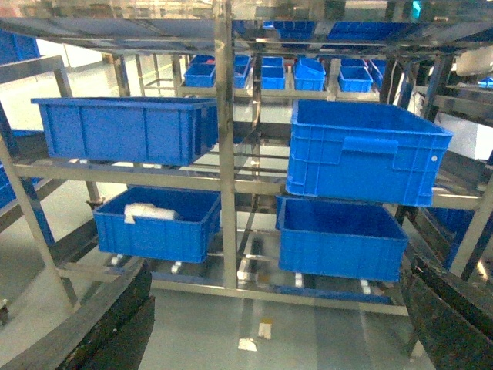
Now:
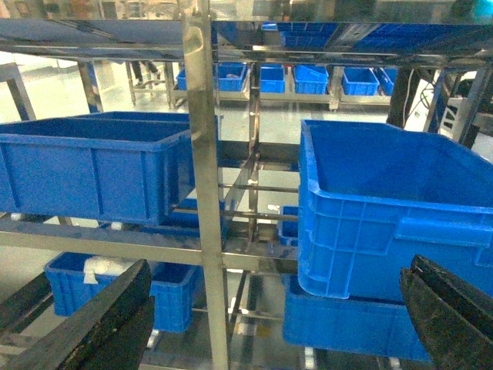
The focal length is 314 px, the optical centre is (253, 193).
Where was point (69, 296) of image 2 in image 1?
[111, 234]
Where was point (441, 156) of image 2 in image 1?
[395, 121]
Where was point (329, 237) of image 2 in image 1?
[303, 152]
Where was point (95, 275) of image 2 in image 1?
[133, 216]
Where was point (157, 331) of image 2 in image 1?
[179, 263]
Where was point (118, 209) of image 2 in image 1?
[159, 154]
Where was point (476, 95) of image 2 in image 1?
[434, 81]
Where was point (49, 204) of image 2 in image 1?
[109, 150]
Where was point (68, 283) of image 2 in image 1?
[111, 224]
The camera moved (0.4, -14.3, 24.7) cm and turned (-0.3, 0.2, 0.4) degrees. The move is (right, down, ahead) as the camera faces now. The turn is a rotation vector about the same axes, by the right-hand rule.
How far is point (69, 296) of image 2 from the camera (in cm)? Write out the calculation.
In image 1: (111, 234)
Lens distortion: small
Corrected for the turn = (111, 234) rotated by (0.3, -0.2, -0.4) degrees = (110, 233)
Parallax in y = 233 - 296 = -63 px
Pixels from centre = 233 - 193 = 40 px
Depth = (focal length * move down - pixels from centre * move ahead) / parallax = (314 * (-14.3) - 40 * 24.7) / (-63) = (-4490.2 - 988) / (-63) = -5478.2 / (-63) = 87.0 cm
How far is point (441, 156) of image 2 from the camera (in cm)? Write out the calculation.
In image 1: (395, 121)
Lens distortion: small
Corrected for the turn = (395, 121) rotated by (0.3, -0.2, -0.4) degrees = (393, 118)
Parallax in x = 393 - 441 = -48 px
Pixels from centre = 393 - 253 = 140 px
Depth = (focal length * move right - pixels from centre * move ahead) / parallax = (314 * 0.4 - 140 * 24.7) / (-48) = (125.6 - 3458) / (-48) = -3332.4 / (-48) = 69.4 cm
